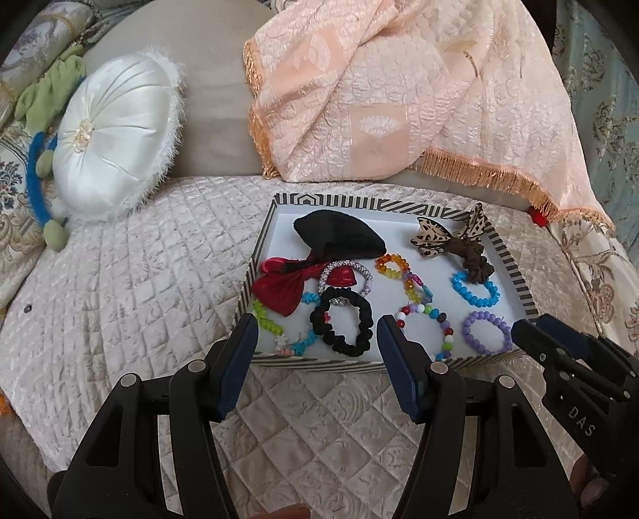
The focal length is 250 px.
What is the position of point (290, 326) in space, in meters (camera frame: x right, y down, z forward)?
(-0.025, 0.062, 0.230)

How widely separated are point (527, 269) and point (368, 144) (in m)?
0.345

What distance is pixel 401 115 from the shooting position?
0.340 metres

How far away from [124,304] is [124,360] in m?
0.082

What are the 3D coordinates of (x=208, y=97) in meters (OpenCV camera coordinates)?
(-0.218, -0.331, 0.380)

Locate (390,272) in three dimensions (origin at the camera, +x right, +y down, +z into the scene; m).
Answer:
(0.086, 0.012, 0.278)

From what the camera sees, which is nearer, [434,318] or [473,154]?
[434,318]

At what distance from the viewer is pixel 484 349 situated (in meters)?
0.204

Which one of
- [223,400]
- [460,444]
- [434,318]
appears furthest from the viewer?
[434,318]

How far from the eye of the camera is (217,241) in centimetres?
31.8

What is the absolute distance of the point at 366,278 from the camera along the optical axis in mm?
274

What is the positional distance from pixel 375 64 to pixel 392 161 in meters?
0.188

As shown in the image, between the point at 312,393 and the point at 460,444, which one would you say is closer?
the point at 460,444

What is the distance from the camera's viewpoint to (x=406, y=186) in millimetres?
443

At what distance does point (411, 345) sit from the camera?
0.289 ft

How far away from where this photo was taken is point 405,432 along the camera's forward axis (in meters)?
0.161

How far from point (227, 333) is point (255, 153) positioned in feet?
1.226

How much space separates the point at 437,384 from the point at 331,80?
1.384ft

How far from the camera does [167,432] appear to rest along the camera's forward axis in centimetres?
14.6

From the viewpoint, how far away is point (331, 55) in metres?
0.304

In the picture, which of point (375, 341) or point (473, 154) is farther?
point (473, 154)

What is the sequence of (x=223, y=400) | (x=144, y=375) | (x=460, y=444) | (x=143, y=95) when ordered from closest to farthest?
(x=460, y=444) < (x=223, y=400) < (x=144, y=375) < (x=143, y=95)

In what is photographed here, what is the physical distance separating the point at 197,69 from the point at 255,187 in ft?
0.969
